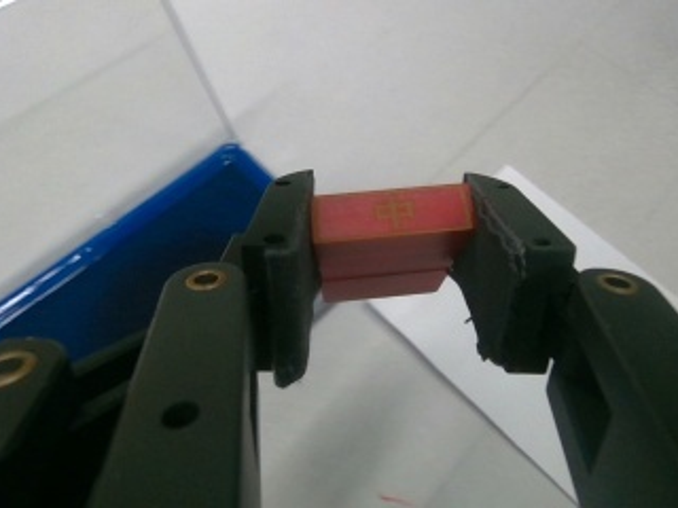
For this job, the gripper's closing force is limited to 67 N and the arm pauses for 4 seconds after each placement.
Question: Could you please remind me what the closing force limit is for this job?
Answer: It is 67 N.

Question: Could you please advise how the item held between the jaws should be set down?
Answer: Lower it gently until it is fully supported, then open the jaws slowly so that it doesn't drop or tip.

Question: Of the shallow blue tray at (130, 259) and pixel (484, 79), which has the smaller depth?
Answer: The shallow blue tray at (130, 259).

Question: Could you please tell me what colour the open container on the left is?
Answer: The open container on the left is blue.

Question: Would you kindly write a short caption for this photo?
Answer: A dark two-jawed gripper holds a small red block above a pale surface.

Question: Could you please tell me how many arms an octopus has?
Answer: An octopus has eight arms.

